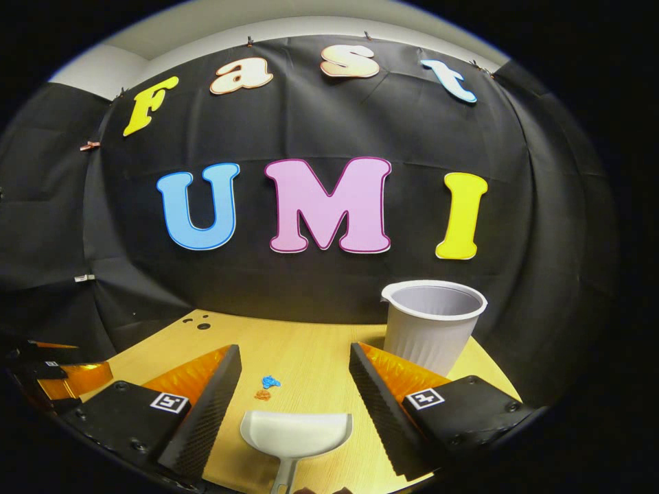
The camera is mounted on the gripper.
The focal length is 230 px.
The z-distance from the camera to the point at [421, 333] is 334 millimetres.
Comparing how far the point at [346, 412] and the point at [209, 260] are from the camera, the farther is the point at [209, 260].
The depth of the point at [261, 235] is 632 millimetres.
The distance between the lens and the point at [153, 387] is 60 millimetres.
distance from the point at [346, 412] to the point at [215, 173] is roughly 798 millimetres
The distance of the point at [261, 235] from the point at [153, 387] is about 597 millimetres.
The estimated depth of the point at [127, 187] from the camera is 566 millimetres.
